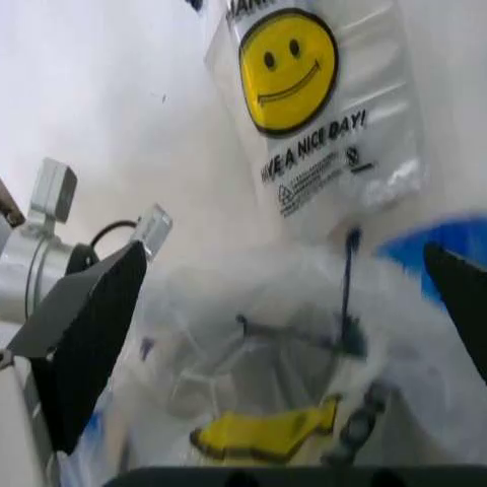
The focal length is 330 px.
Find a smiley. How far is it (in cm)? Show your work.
Location: (288, 61)
Edge pixels: (242, 78), (338, 63)
Apparent size = √((338 - 242)² + (78 - 63)²) = 97 px
Physical size ≈ 13.8 cm
Distance = focal length · physical size / apparent size = 330 · 13.8 / 97 = 46.9 cm
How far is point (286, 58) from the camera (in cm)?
44.1
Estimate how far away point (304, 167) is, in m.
0.460
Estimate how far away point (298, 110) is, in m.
0.457
